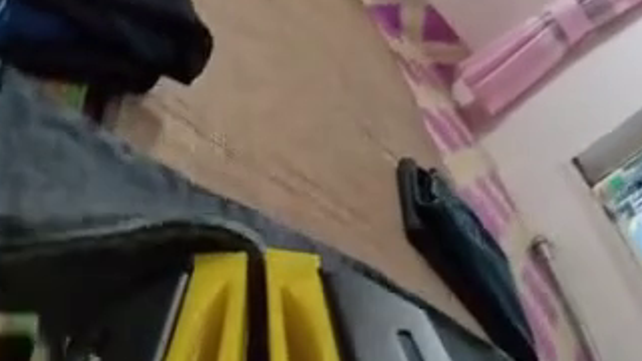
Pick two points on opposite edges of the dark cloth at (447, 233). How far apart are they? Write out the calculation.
Physical size ≈ 35.3 cm
Opposite edges: (398, 174), (533, 336)
Size in the image = √((533 − 398)² + (336 − 174)²) = 211 px
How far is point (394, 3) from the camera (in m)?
2.113
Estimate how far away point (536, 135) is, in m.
1.966
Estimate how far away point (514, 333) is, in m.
0.834
